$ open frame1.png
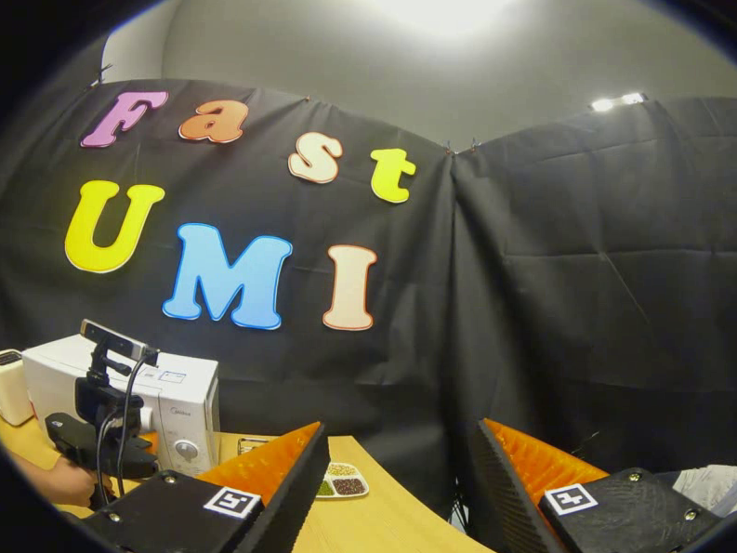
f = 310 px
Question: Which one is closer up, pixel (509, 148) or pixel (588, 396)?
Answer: pixel (588, 396)

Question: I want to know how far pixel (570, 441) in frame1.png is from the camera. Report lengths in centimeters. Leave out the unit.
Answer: 53

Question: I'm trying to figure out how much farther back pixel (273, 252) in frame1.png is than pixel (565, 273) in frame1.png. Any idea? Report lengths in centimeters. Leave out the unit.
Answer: 17

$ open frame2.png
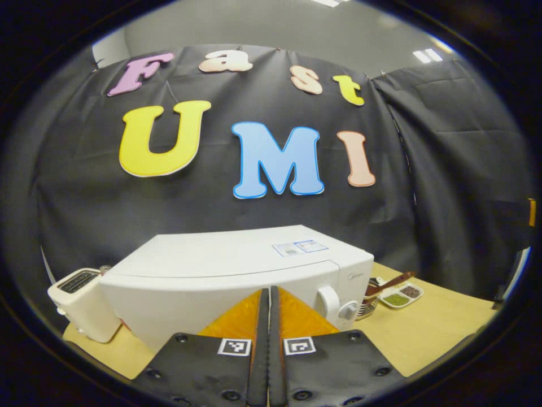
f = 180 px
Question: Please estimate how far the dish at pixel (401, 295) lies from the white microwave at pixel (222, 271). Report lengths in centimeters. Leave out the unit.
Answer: 57

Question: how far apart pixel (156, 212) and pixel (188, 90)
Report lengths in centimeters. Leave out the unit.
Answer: 57

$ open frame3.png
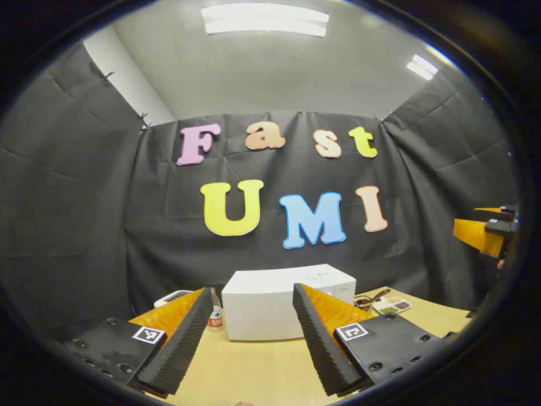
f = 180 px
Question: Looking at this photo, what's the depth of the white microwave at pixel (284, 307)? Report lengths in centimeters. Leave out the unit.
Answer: 48

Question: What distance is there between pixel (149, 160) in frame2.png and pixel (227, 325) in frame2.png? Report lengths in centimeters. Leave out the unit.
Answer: 61

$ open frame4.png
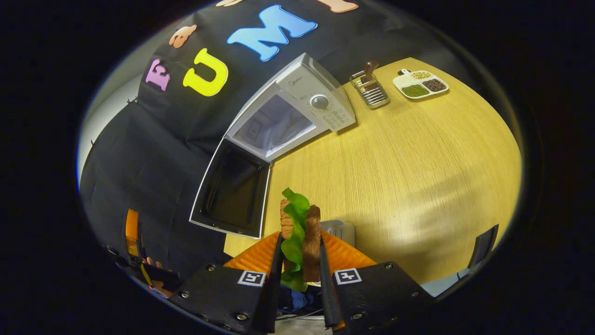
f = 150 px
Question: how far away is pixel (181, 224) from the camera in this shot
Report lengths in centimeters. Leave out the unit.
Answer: 86

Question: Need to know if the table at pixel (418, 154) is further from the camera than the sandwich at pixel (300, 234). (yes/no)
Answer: yes

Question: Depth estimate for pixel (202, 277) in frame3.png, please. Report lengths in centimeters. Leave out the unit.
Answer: 83

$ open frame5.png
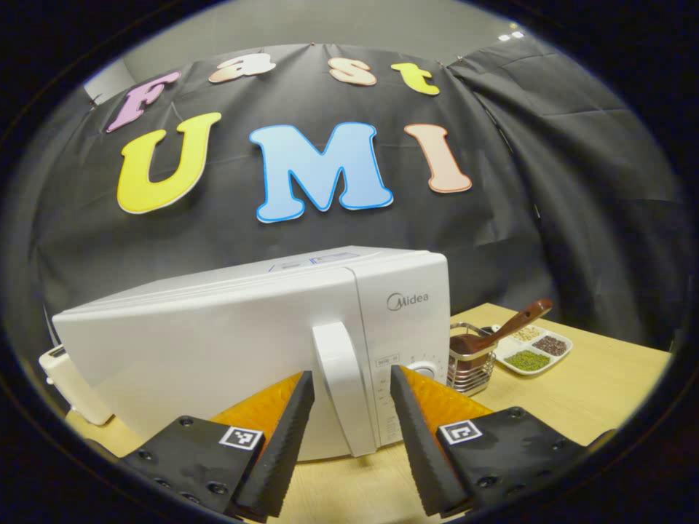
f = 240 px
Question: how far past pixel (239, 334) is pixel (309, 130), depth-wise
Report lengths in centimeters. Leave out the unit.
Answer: 42

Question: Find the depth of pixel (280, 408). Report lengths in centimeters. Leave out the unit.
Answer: 9

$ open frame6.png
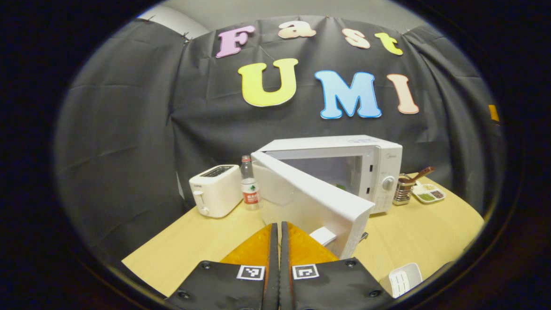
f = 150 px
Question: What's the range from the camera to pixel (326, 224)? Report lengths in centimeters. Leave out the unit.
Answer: 13

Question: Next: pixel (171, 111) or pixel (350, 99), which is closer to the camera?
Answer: pixel (350, 99)

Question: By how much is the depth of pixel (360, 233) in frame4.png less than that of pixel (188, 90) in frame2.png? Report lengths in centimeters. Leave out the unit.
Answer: 31

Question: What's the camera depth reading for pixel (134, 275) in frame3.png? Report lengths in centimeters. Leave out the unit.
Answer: 76

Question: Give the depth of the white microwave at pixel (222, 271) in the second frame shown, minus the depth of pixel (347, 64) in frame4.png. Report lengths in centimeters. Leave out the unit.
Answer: -25

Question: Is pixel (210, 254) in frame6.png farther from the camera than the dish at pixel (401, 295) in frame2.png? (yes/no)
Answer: no

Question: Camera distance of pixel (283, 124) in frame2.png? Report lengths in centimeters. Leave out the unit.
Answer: 67

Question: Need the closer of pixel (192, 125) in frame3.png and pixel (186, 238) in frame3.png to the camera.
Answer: pixel (186, 238) in frame3.png

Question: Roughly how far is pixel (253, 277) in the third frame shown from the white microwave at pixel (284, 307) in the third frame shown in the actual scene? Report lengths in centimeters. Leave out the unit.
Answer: 23

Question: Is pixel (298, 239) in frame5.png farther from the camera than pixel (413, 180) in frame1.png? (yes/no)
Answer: no

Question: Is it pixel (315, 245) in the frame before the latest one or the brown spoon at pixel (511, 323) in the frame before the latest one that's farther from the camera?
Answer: pixel (315, 245) in the frame before the latest one

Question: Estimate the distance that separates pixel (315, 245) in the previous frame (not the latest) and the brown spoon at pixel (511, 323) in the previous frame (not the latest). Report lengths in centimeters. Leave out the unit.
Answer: 45

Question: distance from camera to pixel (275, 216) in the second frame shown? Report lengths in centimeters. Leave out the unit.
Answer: 64

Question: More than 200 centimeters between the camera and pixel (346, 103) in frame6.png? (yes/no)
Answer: no

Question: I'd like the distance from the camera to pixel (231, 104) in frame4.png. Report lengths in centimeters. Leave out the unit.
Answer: 70

